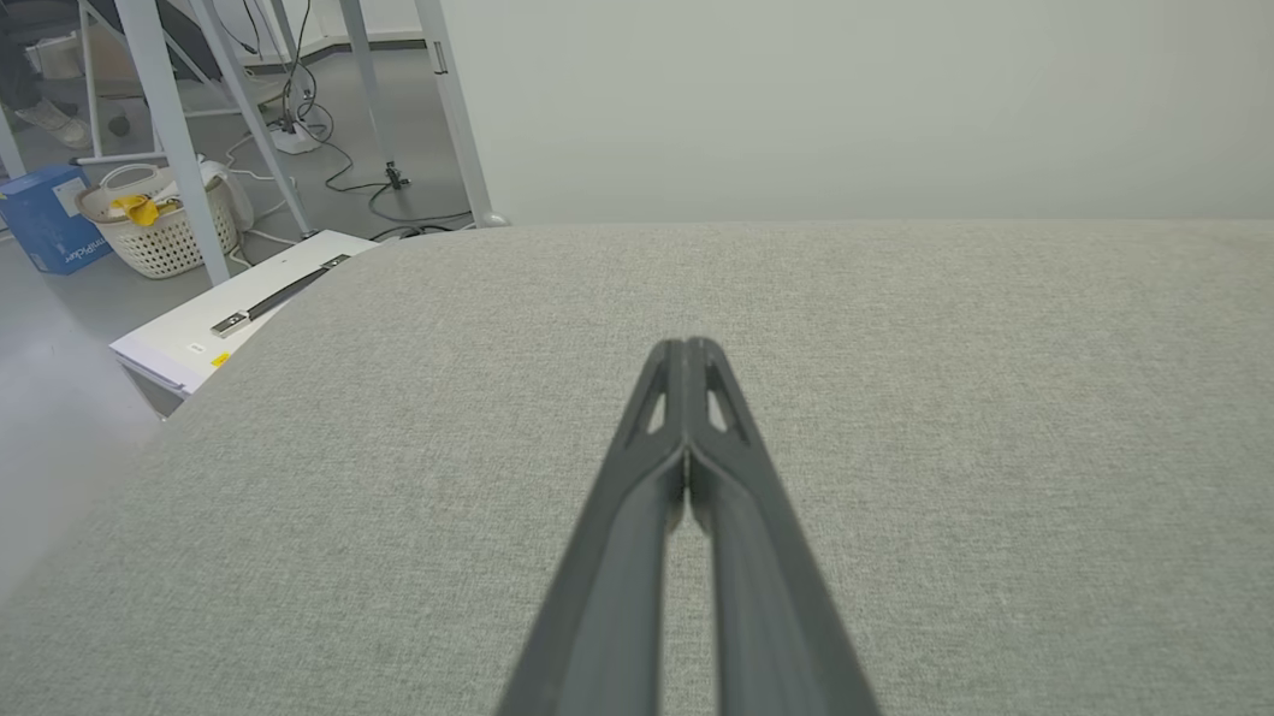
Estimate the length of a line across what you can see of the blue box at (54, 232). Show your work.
Actual span ≈ 22.0 cm
Endpoints: (32, 172), (70, 272)
Span in the image = √((70 - 32)² + (272 - 172)²) = 107 px
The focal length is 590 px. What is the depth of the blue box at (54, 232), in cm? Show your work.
Depth = focal length · actual span / span in the image = 590 · 22.0 / 107 = 121.3 cm
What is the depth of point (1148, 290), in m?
0.326
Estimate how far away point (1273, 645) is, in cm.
18.0
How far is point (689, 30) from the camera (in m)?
0.499
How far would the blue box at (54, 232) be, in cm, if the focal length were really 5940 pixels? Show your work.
Depth = focal length · actual span / span in the image = 5940 · 22.0 / 107 = 1221.3 cm
